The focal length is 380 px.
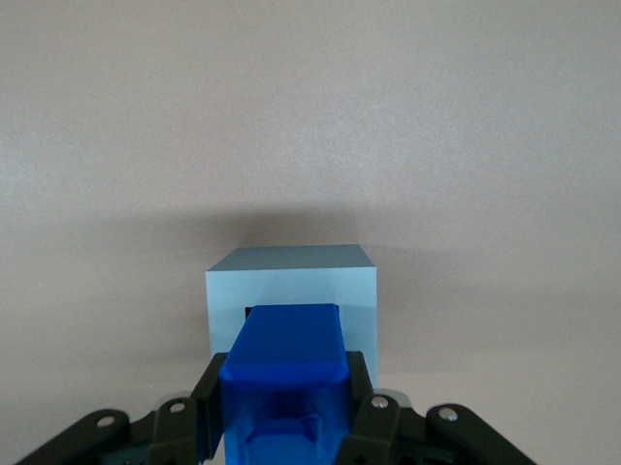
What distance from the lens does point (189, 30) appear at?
0.823 feet

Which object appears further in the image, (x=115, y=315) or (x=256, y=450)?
(x=115, y=315)

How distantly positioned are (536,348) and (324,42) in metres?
0.272

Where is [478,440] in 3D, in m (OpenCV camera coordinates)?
(0.039, 0.049, 0.088)

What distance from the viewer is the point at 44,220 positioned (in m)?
0.268

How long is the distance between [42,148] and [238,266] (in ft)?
0.581

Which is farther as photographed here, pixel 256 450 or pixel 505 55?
pixel 505 55

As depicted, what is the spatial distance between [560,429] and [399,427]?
0.910ft

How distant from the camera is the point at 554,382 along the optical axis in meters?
0.284

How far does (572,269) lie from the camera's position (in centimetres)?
27.3

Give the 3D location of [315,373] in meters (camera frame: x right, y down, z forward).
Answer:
(0.000, 0.049, 0.130)

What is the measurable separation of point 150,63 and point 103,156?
0.073 metres

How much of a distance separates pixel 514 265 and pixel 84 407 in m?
0.343

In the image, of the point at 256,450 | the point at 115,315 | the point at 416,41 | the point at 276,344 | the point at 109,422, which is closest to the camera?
the point at 109,422

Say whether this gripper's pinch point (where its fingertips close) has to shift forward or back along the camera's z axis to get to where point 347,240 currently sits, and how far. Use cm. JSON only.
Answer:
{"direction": "forward", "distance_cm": 11.5}

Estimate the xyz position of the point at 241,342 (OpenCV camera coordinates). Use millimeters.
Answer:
(-30, 45, 153)

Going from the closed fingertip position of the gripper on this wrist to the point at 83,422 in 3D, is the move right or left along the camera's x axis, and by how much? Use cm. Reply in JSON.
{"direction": "left", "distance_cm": 5.2}

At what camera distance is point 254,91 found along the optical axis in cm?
25.6

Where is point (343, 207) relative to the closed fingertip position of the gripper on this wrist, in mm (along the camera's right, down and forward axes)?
(30, -71, 112)

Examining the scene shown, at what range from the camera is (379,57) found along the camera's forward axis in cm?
25.3

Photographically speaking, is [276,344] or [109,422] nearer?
[109,422]

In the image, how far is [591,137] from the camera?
26.0 cm

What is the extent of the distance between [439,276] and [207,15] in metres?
0.244

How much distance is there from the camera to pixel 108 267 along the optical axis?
0.273 meters

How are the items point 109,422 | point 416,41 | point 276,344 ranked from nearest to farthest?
1. point 109,422
2. point 276,344
3. point 416,41

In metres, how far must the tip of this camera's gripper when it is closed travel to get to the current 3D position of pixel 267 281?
0.053

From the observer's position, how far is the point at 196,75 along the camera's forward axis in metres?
0.255
